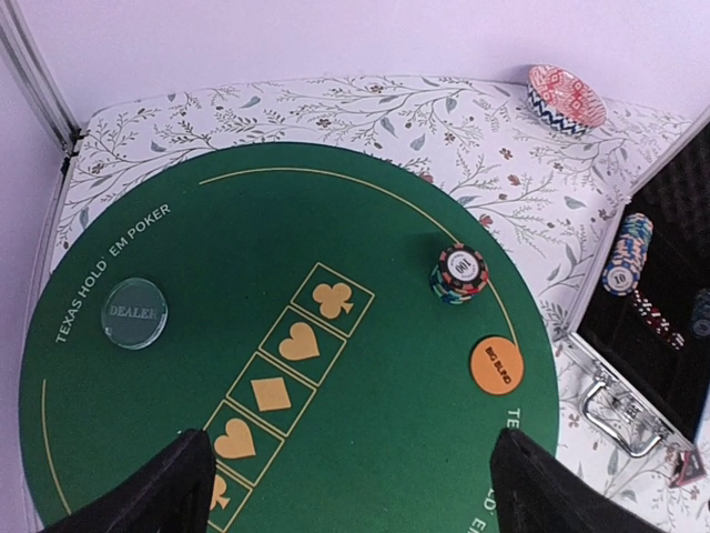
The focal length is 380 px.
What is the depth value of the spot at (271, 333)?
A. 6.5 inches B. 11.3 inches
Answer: B
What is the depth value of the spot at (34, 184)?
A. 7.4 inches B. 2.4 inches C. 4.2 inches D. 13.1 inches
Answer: D
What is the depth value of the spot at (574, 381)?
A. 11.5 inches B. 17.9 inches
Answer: A
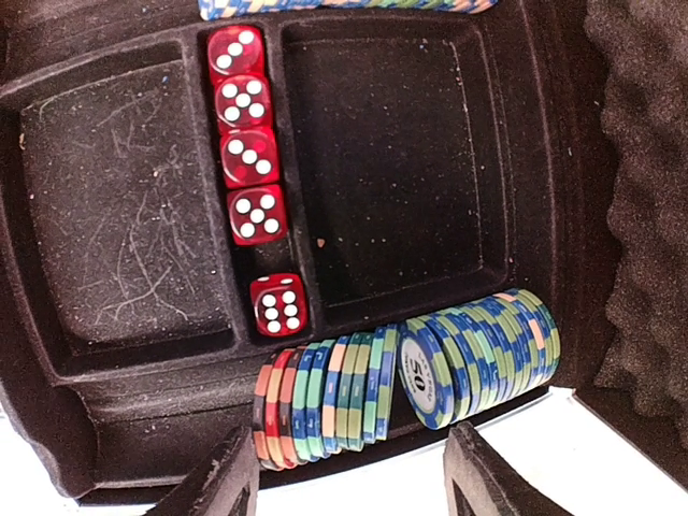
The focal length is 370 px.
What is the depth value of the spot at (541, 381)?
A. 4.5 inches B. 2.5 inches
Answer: A
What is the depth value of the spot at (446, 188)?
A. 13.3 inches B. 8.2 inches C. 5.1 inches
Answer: C
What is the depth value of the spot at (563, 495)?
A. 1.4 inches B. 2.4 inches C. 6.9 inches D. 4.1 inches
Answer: C
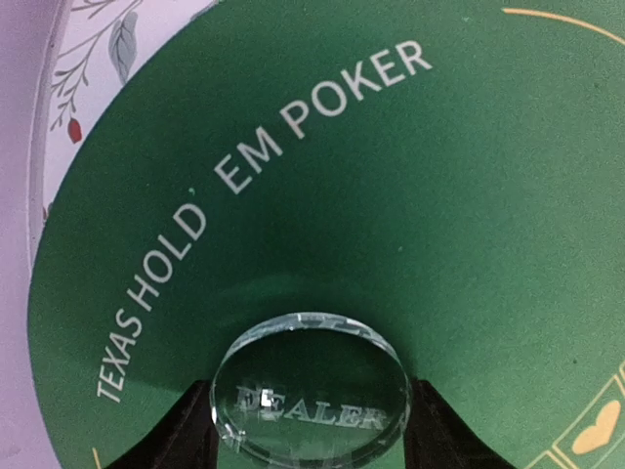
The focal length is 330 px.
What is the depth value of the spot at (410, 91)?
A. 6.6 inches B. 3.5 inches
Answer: B
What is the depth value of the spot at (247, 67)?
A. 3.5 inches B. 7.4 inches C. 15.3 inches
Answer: A
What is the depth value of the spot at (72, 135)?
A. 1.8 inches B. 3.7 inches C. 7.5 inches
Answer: B
